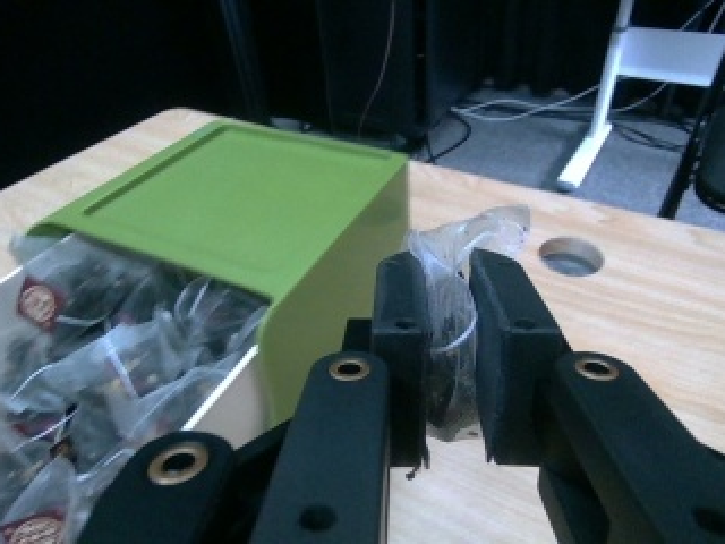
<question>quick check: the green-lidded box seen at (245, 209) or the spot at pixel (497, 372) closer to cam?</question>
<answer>The spot at pixel (497, 372).</answer>
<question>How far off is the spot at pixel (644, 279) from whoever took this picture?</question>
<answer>About 35.6 cm.</answer>
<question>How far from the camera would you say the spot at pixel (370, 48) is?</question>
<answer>About 148.4 cm.</answer>
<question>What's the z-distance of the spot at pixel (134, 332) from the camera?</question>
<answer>About 22.3 cm.</answer>
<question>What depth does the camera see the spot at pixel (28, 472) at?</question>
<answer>About 20.6 cm.</answer>
